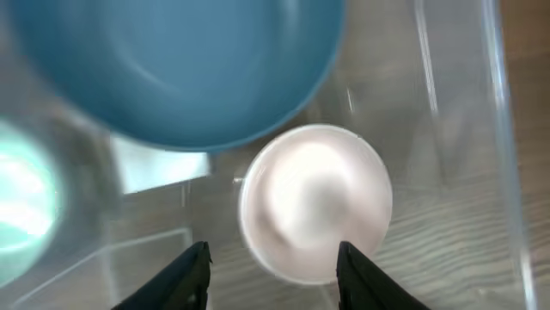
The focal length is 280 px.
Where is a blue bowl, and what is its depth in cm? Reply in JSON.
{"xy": [193, 72], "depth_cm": 23.3}
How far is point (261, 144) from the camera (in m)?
0.255
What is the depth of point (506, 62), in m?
0.305
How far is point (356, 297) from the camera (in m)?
0.076
